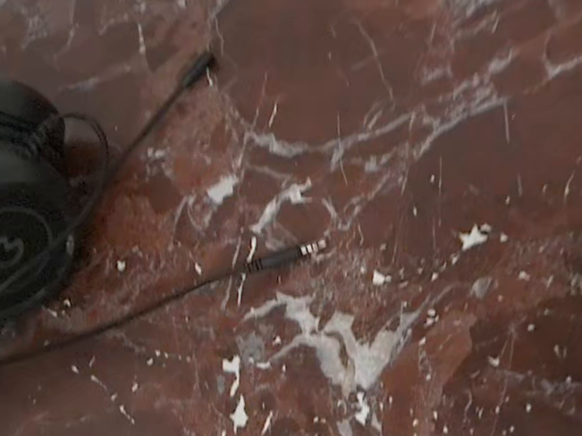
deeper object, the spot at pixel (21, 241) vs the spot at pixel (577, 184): The spot at pixel (21, 241)
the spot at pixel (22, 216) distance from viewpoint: 0.361 metres
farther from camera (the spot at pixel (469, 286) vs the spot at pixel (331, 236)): The spot at pixel (331, 236)
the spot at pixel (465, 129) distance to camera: 0.305 metres
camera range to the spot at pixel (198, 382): 0.333 metres
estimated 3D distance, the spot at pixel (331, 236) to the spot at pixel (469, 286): 0.080 metres
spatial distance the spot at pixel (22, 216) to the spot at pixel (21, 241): 0.015 metres
